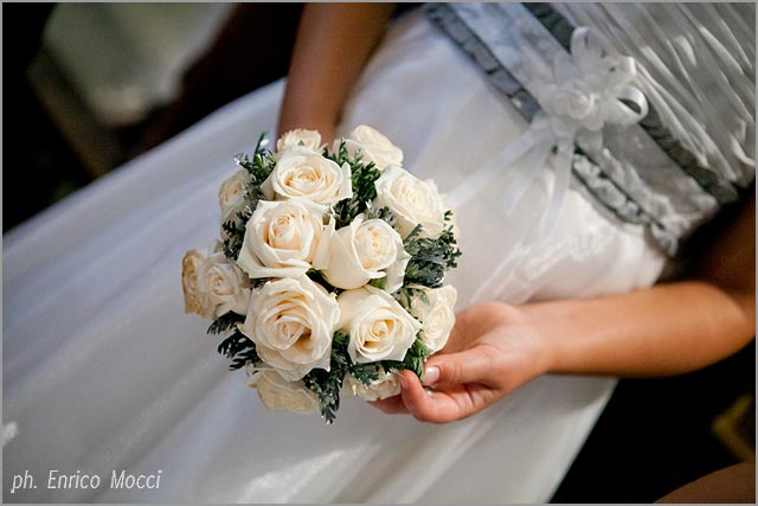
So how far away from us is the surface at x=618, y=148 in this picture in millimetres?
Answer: around 868 millimetres
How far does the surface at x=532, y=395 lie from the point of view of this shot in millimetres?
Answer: around 954 millimetres
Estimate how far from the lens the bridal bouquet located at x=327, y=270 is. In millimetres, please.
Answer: around 654 millimetres
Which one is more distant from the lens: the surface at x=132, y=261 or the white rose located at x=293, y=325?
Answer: the surface at x=132, y=261
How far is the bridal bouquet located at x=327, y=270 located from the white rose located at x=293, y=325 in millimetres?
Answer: around 46 millimetres
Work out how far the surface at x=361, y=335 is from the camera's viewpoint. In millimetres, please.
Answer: around 638 millimetres
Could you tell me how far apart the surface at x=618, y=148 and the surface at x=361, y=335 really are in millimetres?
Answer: around 356 millimetres
